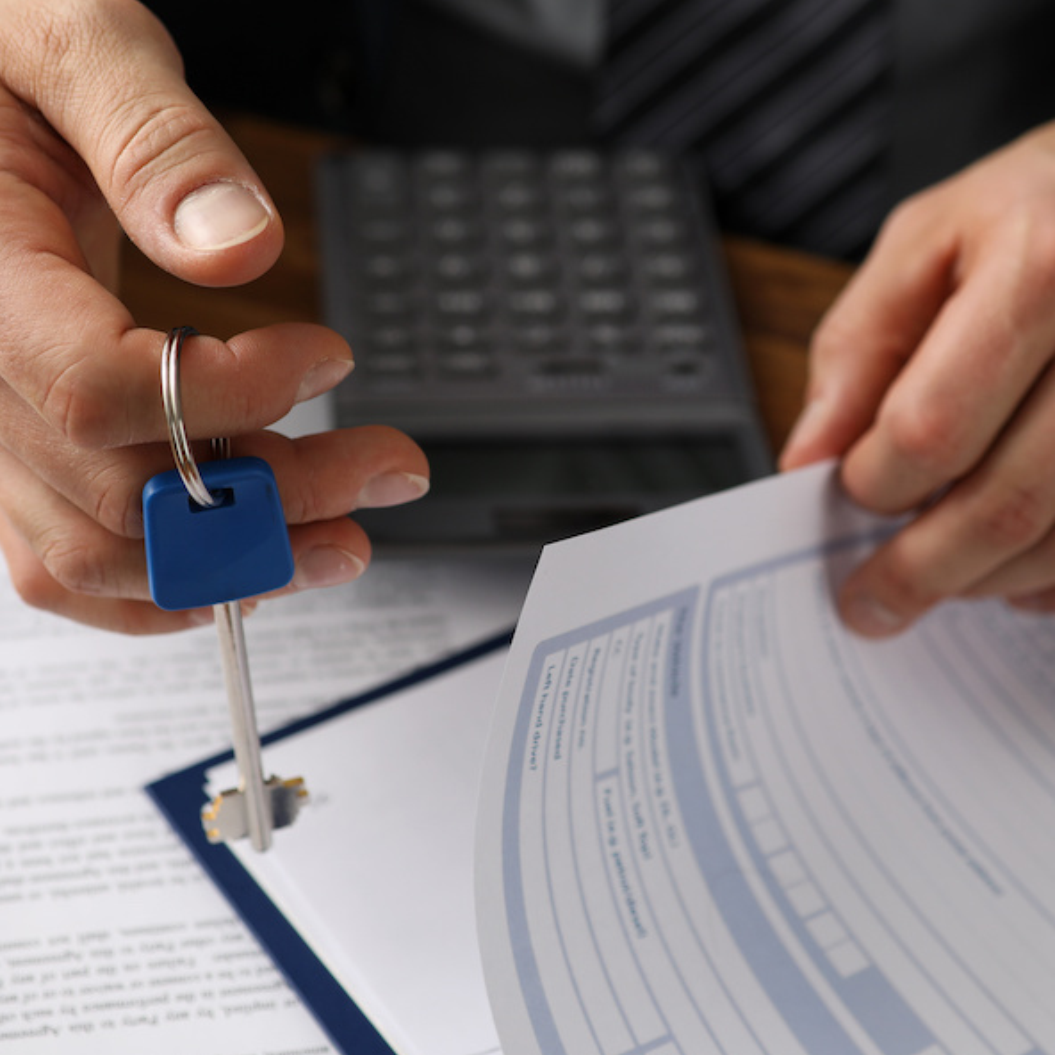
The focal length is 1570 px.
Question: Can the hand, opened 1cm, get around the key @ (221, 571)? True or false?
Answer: False.

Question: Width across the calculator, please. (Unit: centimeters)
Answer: Roughly 15.2cm.

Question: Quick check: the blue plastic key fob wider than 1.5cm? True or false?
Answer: True.

